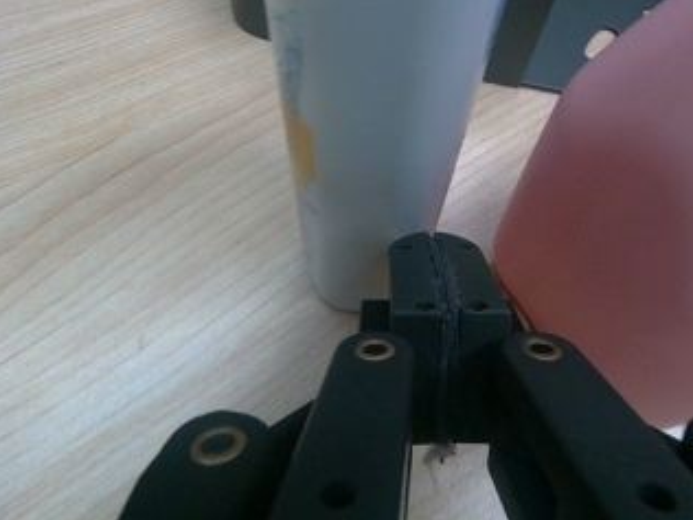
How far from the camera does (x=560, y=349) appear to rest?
0.07m

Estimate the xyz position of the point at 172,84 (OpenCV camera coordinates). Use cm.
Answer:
(-6.3, -6.4, 17.7)

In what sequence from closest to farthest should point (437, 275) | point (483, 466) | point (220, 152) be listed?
point (437, 275)
point (483, 466)
point (220, 152)

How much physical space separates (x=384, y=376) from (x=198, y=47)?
16.7 centimetres

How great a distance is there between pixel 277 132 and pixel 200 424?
0.402 feet

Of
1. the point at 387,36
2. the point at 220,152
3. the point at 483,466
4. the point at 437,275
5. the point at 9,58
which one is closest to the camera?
the point at 387,36

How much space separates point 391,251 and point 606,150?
43mm

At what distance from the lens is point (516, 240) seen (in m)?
0.10

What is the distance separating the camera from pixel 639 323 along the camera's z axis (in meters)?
0.09

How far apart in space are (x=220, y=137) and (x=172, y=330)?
6.9 centimetres

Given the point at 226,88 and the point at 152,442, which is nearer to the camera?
the point at 152,442

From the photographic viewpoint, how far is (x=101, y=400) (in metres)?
0.12

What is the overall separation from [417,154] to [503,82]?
112 mm

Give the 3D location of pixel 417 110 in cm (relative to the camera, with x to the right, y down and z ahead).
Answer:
(1.2, -2.5, 7.9)

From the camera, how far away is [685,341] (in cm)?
7.9

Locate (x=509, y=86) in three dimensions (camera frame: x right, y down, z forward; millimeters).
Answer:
(63, -67, 179)

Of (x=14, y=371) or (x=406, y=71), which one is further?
(x=14, y=371)

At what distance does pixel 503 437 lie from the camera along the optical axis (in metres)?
0.07

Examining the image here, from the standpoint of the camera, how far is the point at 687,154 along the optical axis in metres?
0.07

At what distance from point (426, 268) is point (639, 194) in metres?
0.04

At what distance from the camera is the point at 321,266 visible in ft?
0.34

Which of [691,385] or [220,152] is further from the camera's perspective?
[220,152]

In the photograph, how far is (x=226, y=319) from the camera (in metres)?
0.13
